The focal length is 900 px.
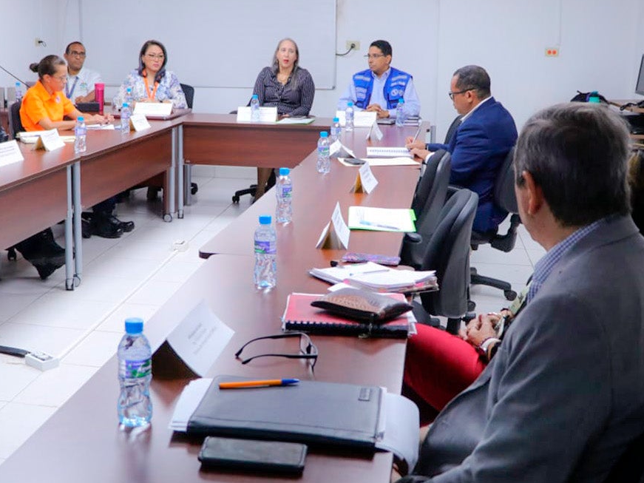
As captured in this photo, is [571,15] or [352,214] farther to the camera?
[571,15]

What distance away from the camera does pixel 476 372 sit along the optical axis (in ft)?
7.84

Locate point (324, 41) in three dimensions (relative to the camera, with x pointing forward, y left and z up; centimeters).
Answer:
(848, -2, 188)

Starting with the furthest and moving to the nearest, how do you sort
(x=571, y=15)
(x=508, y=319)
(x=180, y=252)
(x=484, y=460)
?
(x=571, y=15) > (x=180, y=252) > (x=508, y=319) > (x=484, y=460)

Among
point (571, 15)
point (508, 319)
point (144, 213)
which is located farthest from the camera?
point (571, 15)

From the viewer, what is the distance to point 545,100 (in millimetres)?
8425

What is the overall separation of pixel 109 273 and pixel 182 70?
13.1ft

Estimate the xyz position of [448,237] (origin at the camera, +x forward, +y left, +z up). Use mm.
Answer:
(3113, -429, 13)

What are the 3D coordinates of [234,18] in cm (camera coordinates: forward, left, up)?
(850, 83, 212)

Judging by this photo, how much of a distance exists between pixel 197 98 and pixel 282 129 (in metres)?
2.29

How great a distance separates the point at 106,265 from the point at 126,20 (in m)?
4.06

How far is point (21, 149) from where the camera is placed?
198 inches

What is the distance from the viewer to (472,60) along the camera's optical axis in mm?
8422

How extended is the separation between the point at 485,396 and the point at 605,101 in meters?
6.44

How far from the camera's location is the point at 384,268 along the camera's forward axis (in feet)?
8.95

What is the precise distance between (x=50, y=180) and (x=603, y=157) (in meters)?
3.57

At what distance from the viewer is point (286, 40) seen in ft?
22.7

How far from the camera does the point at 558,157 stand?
62.2 inches

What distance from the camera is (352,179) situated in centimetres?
440

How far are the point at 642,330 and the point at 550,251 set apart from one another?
254mm

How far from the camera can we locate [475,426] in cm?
179

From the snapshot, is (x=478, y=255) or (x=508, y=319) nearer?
(x=508, y=319)
